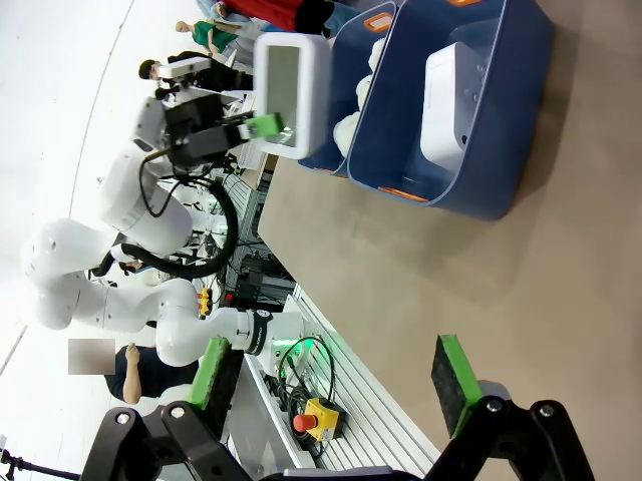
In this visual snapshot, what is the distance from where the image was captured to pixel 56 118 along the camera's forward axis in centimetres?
386.4

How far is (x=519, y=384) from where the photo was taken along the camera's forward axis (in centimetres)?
27.8

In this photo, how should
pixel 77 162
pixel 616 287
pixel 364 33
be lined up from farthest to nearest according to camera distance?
pixel 77 162, pixel 364 33, pixel 616 287

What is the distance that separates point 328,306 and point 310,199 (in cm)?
25.8

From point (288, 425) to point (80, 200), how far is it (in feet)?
15.567

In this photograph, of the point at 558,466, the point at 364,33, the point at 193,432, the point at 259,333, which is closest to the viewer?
the point at 558,466

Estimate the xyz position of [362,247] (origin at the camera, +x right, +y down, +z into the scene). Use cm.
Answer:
(6.2, -0.1, 55.5)

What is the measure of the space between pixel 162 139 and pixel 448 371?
44.7cm

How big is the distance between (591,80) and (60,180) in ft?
17.836

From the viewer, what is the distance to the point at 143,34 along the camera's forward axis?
4140 mm

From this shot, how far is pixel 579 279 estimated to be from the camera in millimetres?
250

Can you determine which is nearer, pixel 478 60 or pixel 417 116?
pixel 478 60

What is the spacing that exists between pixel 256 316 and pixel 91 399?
3167mm

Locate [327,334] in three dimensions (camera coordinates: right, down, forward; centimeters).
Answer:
(1.4, 21.4, 88.4)

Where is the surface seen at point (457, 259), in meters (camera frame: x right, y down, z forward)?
(0.150, 0.013, 0.383)

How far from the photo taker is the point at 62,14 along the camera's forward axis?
3.485m

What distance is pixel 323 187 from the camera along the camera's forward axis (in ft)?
2.381

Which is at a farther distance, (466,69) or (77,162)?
(77,162)

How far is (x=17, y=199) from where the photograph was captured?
3746mm

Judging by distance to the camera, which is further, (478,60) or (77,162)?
(77,162)

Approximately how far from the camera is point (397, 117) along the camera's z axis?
1.484 ft

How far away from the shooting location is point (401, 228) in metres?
0.480

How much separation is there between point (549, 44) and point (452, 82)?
12.8 cm
